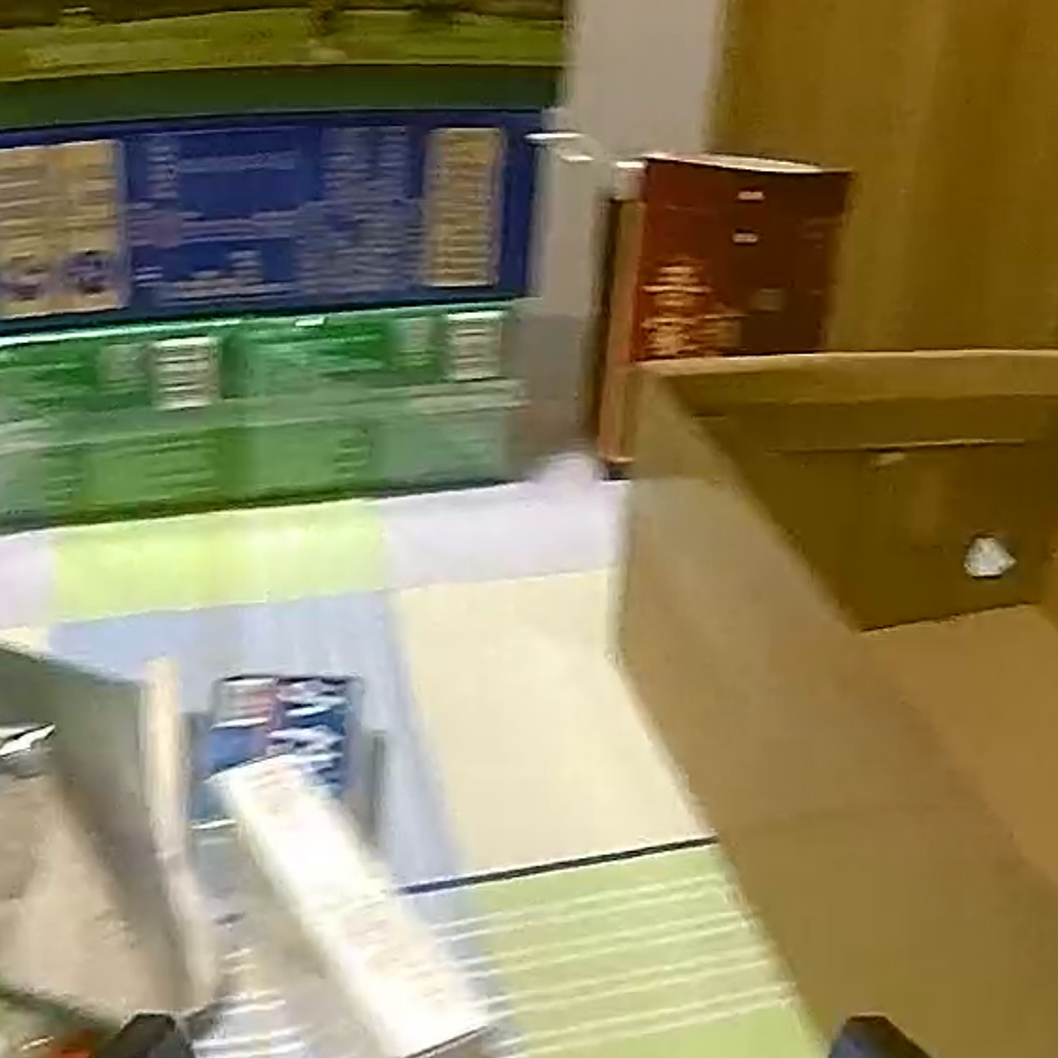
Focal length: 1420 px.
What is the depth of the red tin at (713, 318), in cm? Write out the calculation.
True span ≈ 10.5 cm
Edges: (594, 307), (826, 330)
Apparent span = √((826 − 594)² + (330 − 307)²) = 233 px
Depth = focal length × true span / apparent span = 1420 × 10.5 / 233 = 64.0 cm
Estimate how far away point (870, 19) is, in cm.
78.6
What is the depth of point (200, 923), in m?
0.423
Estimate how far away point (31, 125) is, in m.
0.488
